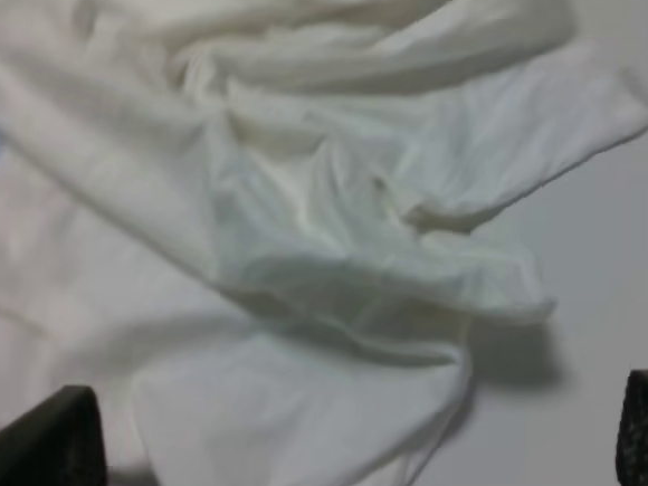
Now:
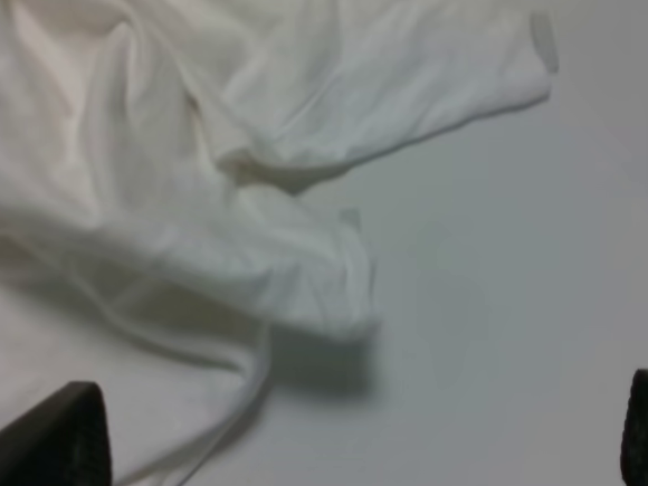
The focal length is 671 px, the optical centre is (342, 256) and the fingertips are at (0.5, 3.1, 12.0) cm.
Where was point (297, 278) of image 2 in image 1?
[482, 277]
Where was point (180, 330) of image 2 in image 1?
[403, 337]
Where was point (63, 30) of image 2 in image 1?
[282, 157]
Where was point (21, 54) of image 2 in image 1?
[262, 174]
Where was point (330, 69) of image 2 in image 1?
[469, 143]
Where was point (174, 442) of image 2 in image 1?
[412, 426]
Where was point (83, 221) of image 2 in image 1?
[334, 255]
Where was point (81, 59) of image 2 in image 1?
[298, 173]
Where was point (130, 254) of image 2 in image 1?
[367, 273]
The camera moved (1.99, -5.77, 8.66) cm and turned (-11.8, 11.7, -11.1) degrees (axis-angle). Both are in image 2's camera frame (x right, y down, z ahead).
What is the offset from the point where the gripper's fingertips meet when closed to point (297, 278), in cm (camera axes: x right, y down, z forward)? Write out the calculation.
Same point in image 1: (482, 277)
Lens distortion: small
With the camera's turn undone = (482, 277) rotated by (11.8, -11.7, 11.1) degrees = (351, 152)
Disparity in y = 152 - 278 = -126 px
Pixels from centre = 152 - 256 = -104 px
Depth = (focal length * move down - pixels from centre * move ahead) / disparity = (671 * (-5.77) - (-104) * 8.66) / (-126) = (-3871.67 - (-900.64)) / (-126) = -2971.03 / (-126) = 23.6 cm
Right of the camera = (x - centre x) * depth / focal length = (297 - 342) * 23.6 / 671 = -1.6 cm
Down from the camera = (y - centre y) * depth / focal length = (278 - 256) * 23.6 / 671 = 0.8 cm
From the fingertips = (right, down, depth) - fingertips = (-1.6, 0.8, 23.6) - (0.5, 3.1, 12.0) = (-2.1, -2.3, 11.6) cm
Would closing now pinch that exact spot? no
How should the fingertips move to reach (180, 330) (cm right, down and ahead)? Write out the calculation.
Same point in image 1: (403, 337)
Lens distortion: small
With the camera's turn undone = (403, 337) rotated by (11.8, -11.7, 11.1) degrees = (263, 196)
Disparity in y = 196 - 330 = -134 px
Pixels from centre = 196 - 256 = -60 px
Depth = (focal length * move down - pixels from centre * move ahead) / disparity = (671 * (-5.77) - (-60) * 8.66) / (-134) = (-3871.67 - (-519.6)) / (-134) = -3352.07 / (-134) = 25.0 cm
Right of the camera = (x - centre x) * depth / focal length = (180 - 342) * 25.0 / 671 = -6.0 cm
Down from the camera = (y - centre y) * depth / focal length = (330 - 256) * 25.0 / 671 = 2.8 cm
From the fingertips = (right, down, depth) - fingertips = (-6.0, 2.8, 25.0) - (0.5, 3.1, 12.0) = (-6.5, -0.3, 13.0) cm
Would closing now pinch that exact spot? no
